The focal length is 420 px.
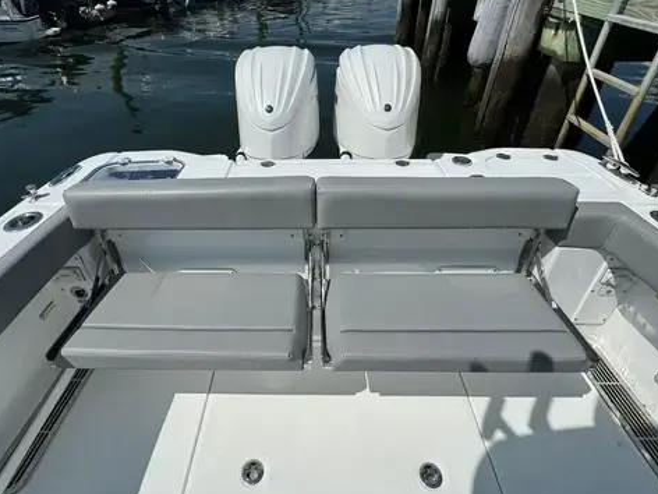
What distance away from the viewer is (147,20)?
12.3 metres

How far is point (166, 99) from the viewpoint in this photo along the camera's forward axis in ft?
20.9

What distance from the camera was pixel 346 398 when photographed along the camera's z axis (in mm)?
1739

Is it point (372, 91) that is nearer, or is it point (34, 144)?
point (372, 91)

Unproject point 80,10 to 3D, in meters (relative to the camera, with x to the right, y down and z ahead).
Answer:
(-6.72, -6.37, 10.44)

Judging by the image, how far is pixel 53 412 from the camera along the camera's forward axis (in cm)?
161

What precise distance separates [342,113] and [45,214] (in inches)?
68.8

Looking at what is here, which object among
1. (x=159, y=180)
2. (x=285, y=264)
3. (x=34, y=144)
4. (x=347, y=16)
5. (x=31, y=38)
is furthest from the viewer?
(x=347, y=16)

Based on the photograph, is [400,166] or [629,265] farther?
[400,166]

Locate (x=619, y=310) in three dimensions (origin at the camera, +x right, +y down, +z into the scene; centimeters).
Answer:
(120, 25, 184)

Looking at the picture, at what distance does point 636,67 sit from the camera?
8.20 metres

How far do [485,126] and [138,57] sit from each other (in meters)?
7.55

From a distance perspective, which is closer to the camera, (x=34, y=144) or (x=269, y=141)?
(x=269, y=141)

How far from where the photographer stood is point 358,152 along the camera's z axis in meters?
2.55

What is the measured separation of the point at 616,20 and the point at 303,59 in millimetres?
2207

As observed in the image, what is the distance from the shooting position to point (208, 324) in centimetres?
147

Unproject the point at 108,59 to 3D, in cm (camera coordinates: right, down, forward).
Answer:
(-479, -406, 850)

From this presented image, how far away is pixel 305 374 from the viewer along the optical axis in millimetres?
1807

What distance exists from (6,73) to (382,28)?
29.4ft

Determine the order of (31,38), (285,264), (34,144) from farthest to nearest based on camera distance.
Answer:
1. (31,38)
2. (34,144)
3. (285,264)

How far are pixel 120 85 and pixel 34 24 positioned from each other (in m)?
4.35

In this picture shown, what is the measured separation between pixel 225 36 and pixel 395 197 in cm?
1081

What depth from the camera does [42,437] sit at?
1.53m
